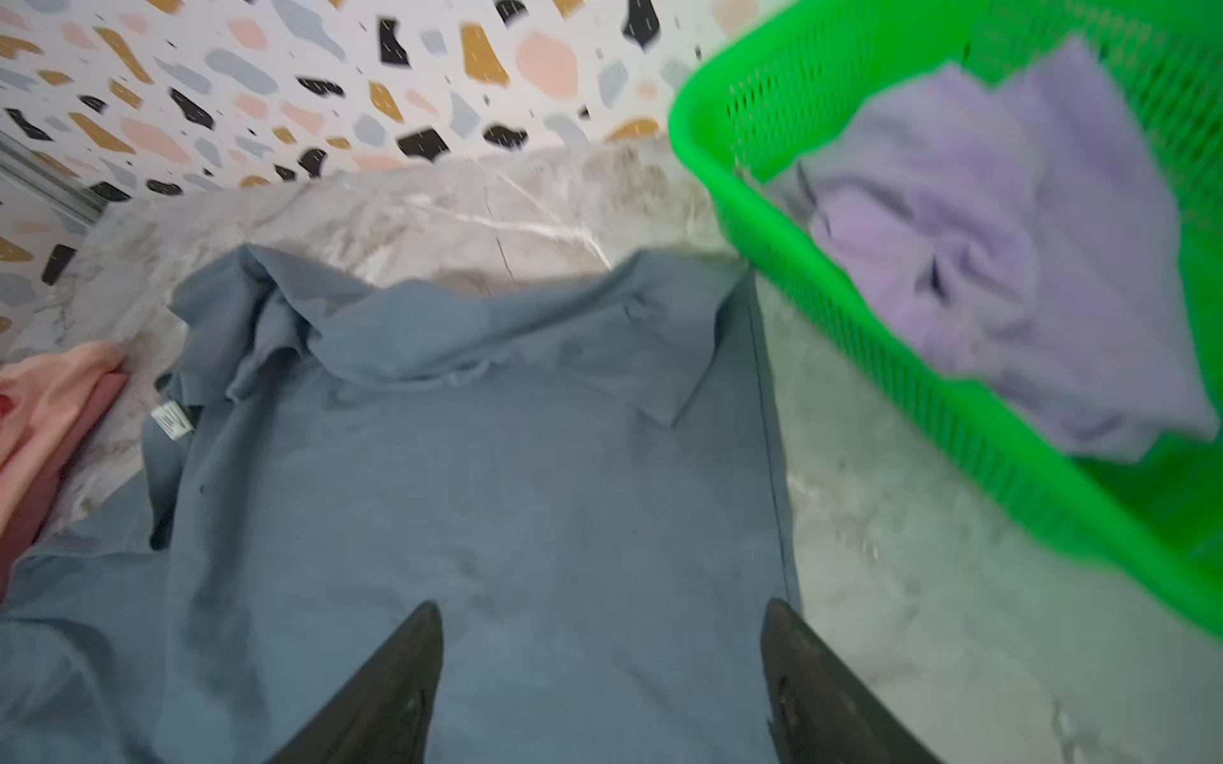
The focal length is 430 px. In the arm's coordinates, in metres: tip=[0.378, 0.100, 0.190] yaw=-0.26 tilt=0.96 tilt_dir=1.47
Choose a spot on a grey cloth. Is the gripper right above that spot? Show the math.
Grey cloth: pixel (516, 457)
Going straight down, the gripper lands at: (667, 617)
Gap right in the picture ≈ -0.100 m
Gap up in the picture ≈ 0.096 m
Picture right, in the arm's axes = (cos(yaw), sin(yaw)) = (cos(-0.26), sin(-0.26)) = (0.966, -0.257)
Picture up, in the arm's axes = (-sin(yaw), cos(yaw)) = (0.257, 0.966)
Move = gap right × picture right + gap up × picture up = -0.100 × (0.966, -0.257) + 0.096 × (0.257, 0.966) = (-0.072, 0.118) m
New position = tip + move = (0.378, 0.100) + (-0.072, 0.118) = (0.306, 0.218) m
Length of the move = √((-0.072)² + 0.118²) = 0.138 m
Lined up (within 0.02 m)? 0.138 ≥ 0.02, so no
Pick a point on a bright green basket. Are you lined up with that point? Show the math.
Bright green basket: pixel (774, 97)
Going straight down, the gripper lands at: (667, 617)
Gap right in the picture ≈ 0.109 m
Gap up in the picture ≈ 0.314 m
Picture right, in the arm's axes = (cos(yaw), sin(yaw)) = (cos(-0.26), sin(-0.26)) = (0.966, -0.257)
Picture up, in the arm's axes = (-sin(yaw), cos(yaw)) = (0.257, 0.966)
Move = gap right × picture right + gap up × picture up = 0.109 × (0.966, -0.257) + 0.314 × (0.257, 0.966) = (0.186, 0.275) m
New position = tip + move = (0.378, 0.100) + (0.186, 0.275) = (0.564, 0.375) m
Length of the move = √(0.186² + 0.275²) = 0.332 m
Lined up (within 0.02 m)? 0.332 ≥ 0.02, so no
